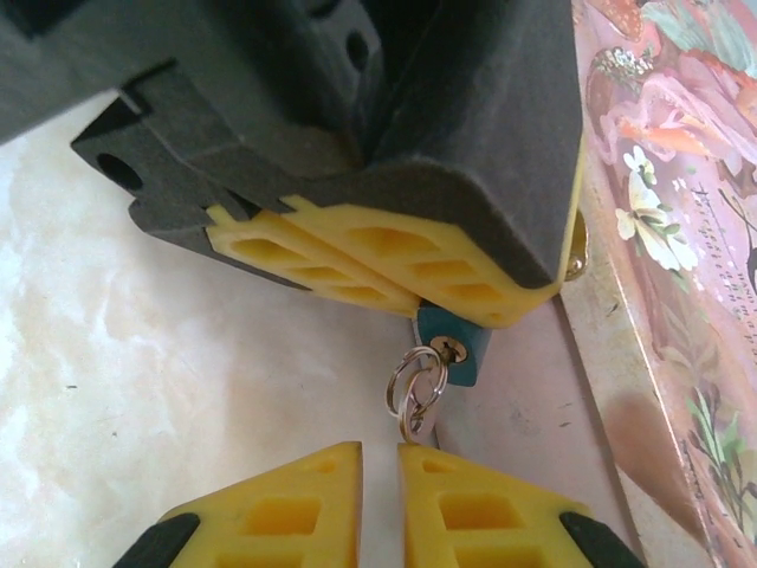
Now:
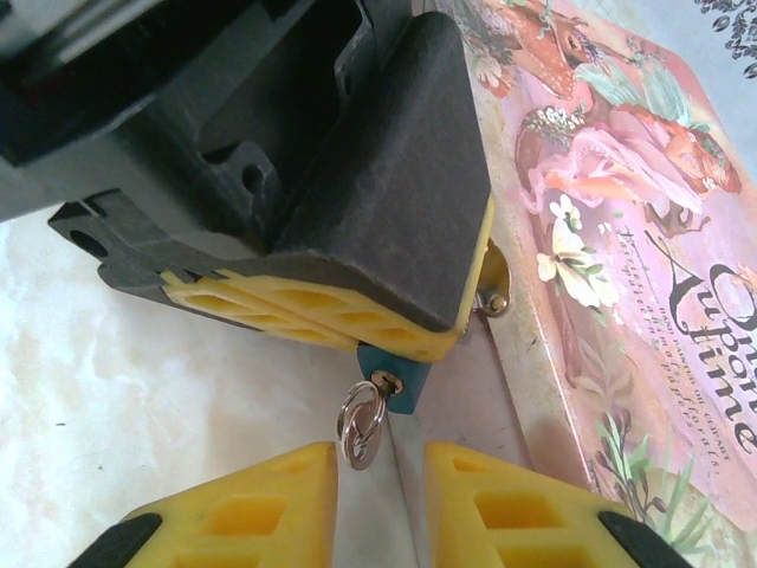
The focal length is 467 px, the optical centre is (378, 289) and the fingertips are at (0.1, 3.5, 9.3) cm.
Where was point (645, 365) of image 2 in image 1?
[729, 336]
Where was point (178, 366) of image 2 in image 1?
[196, 327]
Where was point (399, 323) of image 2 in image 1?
[488, 276]
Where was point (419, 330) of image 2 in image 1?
[508, 286]
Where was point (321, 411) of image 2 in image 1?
[346, 378]
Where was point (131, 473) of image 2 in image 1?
[148, 441]
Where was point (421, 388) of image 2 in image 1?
[482, 357]
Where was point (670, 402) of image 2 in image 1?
[754, 378]
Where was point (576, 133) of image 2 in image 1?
[645, 78]
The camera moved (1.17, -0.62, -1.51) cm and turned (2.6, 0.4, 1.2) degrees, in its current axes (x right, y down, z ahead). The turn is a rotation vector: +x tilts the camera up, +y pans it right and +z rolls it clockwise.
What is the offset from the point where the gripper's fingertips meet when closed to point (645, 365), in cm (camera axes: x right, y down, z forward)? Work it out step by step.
Same point in image 1: (729, 336)
Lens distortion: small
Corrected for the turn = (729, 336) rotated by (-2.6, -0.4, -1.2) degrees = (727, 350)
Disparity in x = 727 − 645 = 82 px
Pixels from centre = 727 − 378 = 349 px
Depth = (focal length × move right − pixels from centre × move ahead) ÷ disparity = (467 × 1.17 − 349 × (-1.51)) ÷ 82 = (546.39 − (-526.99)) ÷ 82 = 1073.38 ÷ 82 = 13.1 cm
Right of the camera = (x − centre x) × depth ÷ focal length = (645 − 378) × 13.1 ÷ 467 = 7.5 cm
Down from the camera = (y − centre y) × depth ÷ focal length = (365 − 289) × 13.1 ÷ 467 = 2.1 cm
Offset = (right, down, depth) − fingertips = (7.5, 2.1, 13.1) − (0.1, 3.5, 9.3) = (7.4, -1.4, 3.8) cm
Between the fingers? no
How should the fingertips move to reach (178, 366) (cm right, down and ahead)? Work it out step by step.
Same point in image 1: (196, 327)
Lens distortion: small, but the parallax is too slight for a reliable depth
Estimated depth ≈ 15.1 cm
Right of the camera = (x − centre x) × depth ÷ focal length = (178 − 378) × 15.1 ÷ 467 = -6.5 cm
Down from the camera = (y − centre y) × depth ÷ focal length = (366 − 289) × 15.1 ÷ 467 = 2.5 cm
Offset = (right, down, depth) − fingertips = (-6.5, 2.5, 15.1) − (0.1, 3.5, 9.3) = (-6.6, -1.0, 5.8) cm
Between the fingers? no
